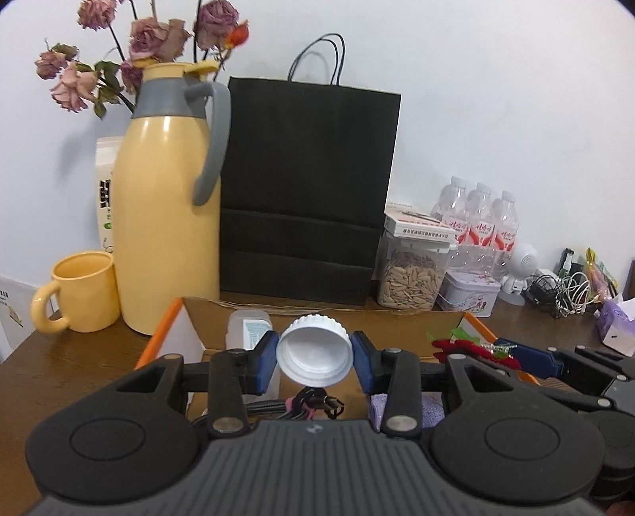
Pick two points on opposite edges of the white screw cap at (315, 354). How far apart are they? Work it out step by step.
True span ≈ 3.7 cm
Edge pixels: (315, 314), (315, 387)
Span in pixels = 387 - 314 = 73 px
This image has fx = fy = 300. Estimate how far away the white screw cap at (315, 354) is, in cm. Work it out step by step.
Distance from the camera = focal length * true span / span in pixels = 300 * 3.7 / 73 = 15.2 cm
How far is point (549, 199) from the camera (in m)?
0.529
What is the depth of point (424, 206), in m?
0.536
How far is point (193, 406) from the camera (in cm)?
22.4
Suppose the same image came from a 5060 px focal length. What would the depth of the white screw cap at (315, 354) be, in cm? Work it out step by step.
Distance from the camera = focal length * true span / span in pixels = 5060 * 3.7 / 73 = 256.5 cm
